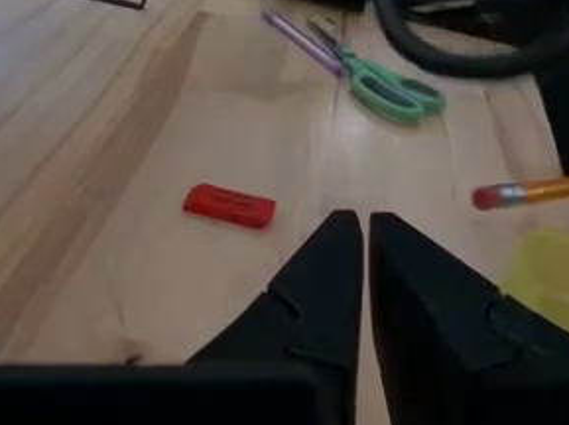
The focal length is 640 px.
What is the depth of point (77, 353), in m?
0.270
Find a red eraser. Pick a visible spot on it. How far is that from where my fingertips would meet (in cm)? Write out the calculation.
Where the fingertips would meet: pixel (370, 247), depth ~ 11.0 cm
Red eraser: pixel (213, 201), depth ~ 37.2 cm
Forward = object depth - fingertip depth = 37.2 - 11.0 = 26.2 cm
Right of the fingertips ~ -6.7 cm
Down from the fingertips ~ 1.9 cm
Distance = sqrt(forward**2 + right**2 + down**2) = sqrt(26.2**2 + (-6.7)**2 + 1.9**2) = 27.1 cm
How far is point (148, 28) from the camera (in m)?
0.573
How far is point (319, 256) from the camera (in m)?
0.085
